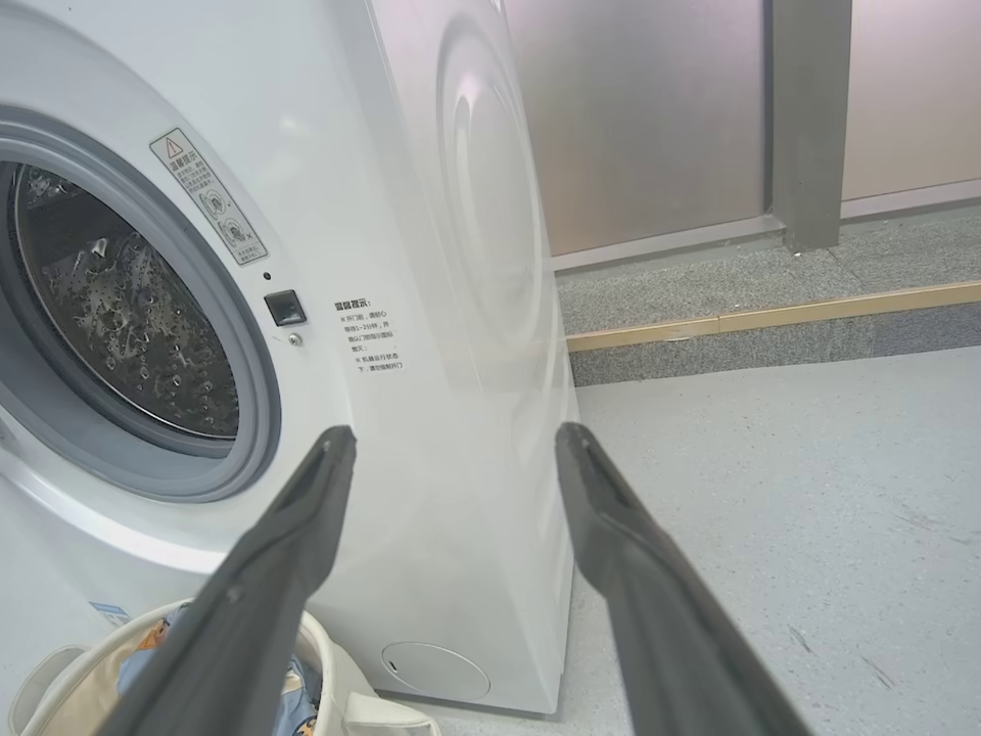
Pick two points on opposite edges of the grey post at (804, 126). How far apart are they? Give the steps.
Physical span ~ 14.2 cm
Edges: (767, 126), (846, 126)
Apparent span = 846 - 767 = 79 px
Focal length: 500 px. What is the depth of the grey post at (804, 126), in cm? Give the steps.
Distance = focal length * physical span / apparent span = 500 * 14.2 / 79 = 89.9 cm
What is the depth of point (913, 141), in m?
0.944
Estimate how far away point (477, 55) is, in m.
0.439
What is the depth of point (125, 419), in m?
0.542
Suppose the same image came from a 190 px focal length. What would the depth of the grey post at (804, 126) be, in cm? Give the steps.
Distance = focal length * physical span / apparent span = 190 * 14.2 / 79 = 34.2 cm
